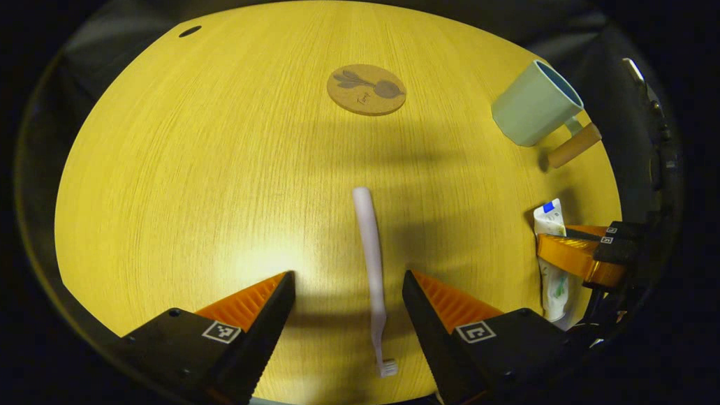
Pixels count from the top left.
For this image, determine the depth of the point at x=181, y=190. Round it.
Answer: 6 in.
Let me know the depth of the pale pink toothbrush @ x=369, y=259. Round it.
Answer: 6 in.
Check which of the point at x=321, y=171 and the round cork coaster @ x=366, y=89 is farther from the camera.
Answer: The round cork coaster @ x=366, y=89.
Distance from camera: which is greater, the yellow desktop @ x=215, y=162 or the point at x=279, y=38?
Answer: The point at x=279, y=38.
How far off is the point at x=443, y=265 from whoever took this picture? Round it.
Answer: 7 in.
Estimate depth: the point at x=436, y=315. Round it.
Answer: 4 in.
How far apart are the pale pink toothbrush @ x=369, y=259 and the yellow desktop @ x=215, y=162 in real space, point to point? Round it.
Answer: 6 in.
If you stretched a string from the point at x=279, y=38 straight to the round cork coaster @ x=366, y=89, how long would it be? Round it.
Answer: 7 in.
